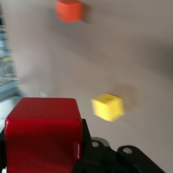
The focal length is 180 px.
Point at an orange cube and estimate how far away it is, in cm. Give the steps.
Position in the image: (68, 10)
Opposite edges: (55, 10), (82, 10)
Size in the image = 82 - 55 = 27 px
Physical size ≈ 7.7 cm
Distance = focal length · physical size / size in the image = 180 · 7.7 / 27 = 51.3 cm
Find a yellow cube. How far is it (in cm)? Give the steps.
Position in the image: (107, 107)
Opposite edges: (105, 93), (111, 121)
Size in the image = √((111 - 105)² + (121 - 93)²) = 29 px
Physical size ≈ 7.6 cm
Distance = focal length · physical size / size in the image = 180 · 7.6 / 29 = 47.2 cm
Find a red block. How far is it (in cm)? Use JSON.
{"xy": [43, 133], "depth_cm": 11.8}
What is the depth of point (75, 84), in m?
0.660
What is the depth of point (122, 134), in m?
0.500
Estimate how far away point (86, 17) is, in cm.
48.7
